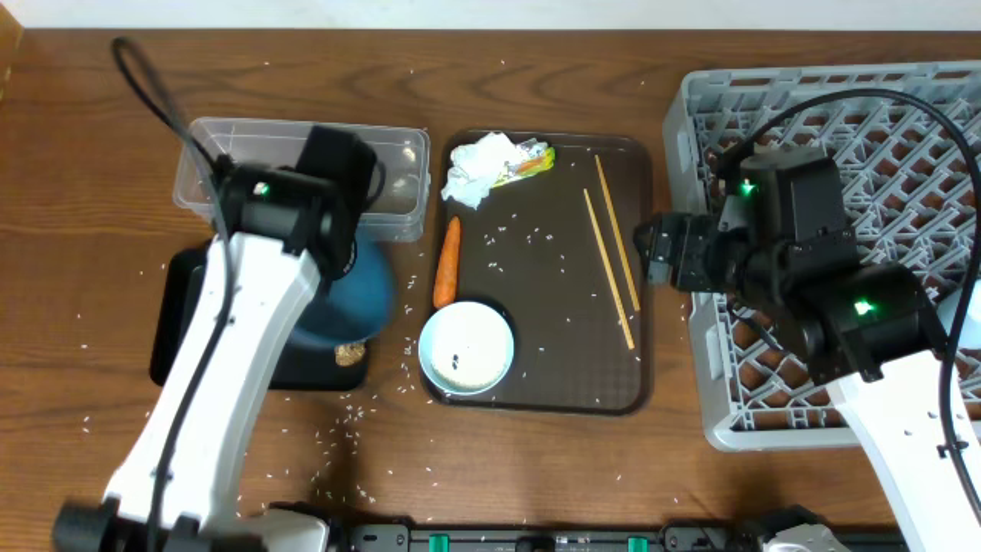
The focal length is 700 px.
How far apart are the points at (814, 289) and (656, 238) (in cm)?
17.5
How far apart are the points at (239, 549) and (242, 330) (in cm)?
13.3
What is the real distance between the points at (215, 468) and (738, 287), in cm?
40.8
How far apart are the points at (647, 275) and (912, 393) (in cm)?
24.4
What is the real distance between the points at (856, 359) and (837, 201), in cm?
11.2
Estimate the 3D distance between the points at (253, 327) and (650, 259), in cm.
34.7
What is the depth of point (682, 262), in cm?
60.1
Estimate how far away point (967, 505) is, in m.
0.404
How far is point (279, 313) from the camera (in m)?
0.458
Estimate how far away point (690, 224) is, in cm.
59.3
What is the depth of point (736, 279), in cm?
56.6
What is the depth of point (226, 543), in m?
0.403
